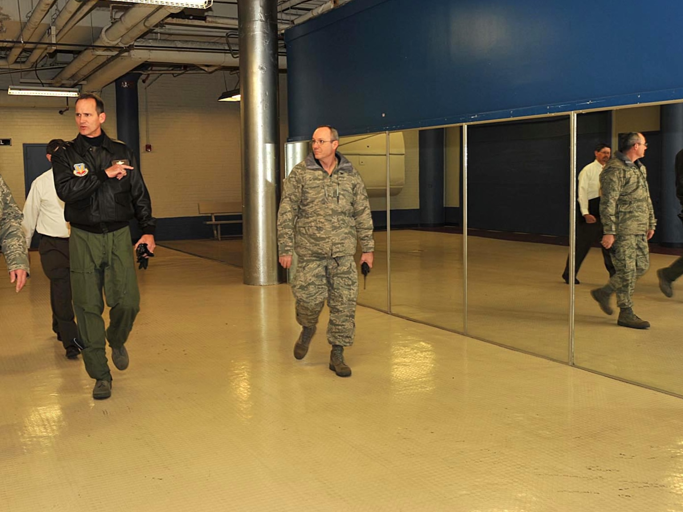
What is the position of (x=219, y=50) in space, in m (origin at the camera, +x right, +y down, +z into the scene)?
(-1.87, -3.16, 11.88)

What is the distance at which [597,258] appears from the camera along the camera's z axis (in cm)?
523

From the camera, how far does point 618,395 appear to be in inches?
185

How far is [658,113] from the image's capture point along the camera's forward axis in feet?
15.4

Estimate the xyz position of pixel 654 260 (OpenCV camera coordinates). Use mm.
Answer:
(1929, 27, 4855)

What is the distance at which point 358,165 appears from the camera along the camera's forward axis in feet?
25.2

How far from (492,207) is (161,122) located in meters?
11.3

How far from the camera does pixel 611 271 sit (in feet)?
16.9

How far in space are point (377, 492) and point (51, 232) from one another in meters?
3.52

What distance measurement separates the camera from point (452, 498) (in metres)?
3.22

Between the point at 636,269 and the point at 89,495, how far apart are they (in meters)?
3.57

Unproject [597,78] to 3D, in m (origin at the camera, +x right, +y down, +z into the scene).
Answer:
(1.65, -1.14, 5.09)

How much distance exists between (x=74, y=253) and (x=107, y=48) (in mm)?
7099

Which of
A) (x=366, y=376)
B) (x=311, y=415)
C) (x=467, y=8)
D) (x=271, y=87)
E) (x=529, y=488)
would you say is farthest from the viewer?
(x=271, y=87)

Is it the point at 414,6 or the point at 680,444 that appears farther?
the point at 414,6

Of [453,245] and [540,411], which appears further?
[453,245]

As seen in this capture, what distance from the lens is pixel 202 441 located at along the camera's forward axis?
13.0 ft

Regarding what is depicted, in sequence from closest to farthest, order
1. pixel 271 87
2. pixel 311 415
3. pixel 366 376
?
pixel 311 415 → pixel 366 376 → pixel 271 87

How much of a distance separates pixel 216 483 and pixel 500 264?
355 centimetres

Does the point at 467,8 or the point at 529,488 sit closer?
the point at 529,488

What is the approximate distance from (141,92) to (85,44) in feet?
15.2

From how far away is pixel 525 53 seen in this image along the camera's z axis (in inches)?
224

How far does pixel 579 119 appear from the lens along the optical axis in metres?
5.26
